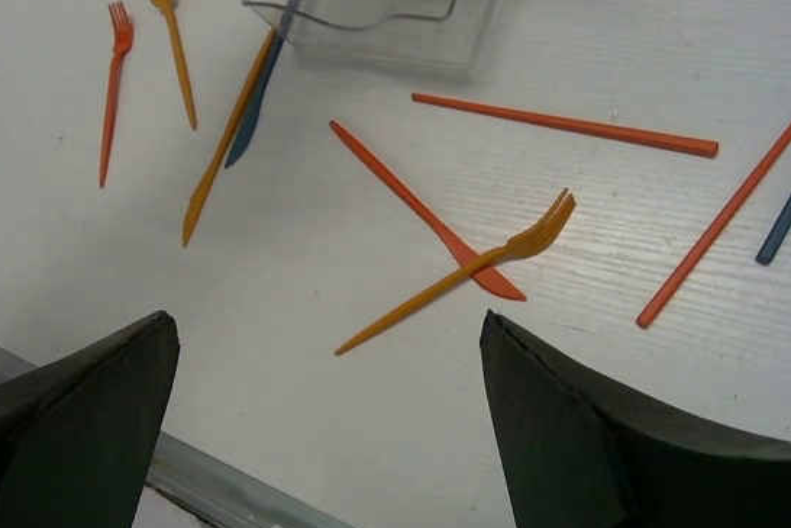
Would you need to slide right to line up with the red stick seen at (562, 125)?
Yes
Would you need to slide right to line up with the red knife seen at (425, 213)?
Yes
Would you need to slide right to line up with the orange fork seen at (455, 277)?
Yes
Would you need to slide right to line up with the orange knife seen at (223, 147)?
No
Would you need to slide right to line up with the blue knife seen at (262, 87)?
No
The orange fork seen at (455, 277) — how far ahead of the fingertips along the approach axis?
135 mm
